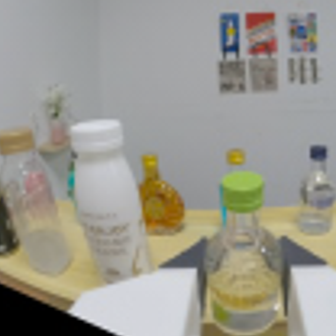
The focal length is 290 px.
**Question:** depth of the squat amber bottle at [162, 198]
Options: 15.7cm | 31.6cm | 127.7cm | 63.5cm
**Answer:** 31.6cm

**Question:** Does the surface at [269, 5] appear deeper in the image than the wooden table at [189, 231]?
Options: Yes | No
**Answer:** Yes

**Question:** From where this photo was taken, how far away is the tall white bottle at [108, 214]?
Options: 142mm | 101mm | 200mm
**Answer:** 200mm

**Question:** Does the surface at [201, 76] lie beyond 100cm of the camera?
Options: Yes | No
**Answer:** Yes

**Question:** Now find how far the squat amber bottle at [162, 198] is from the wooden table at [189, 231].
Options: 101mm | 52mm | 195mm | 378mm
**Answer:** 52mm

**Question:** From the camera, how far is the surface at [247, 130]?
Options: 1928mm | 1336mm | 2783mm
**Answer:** 1928mm

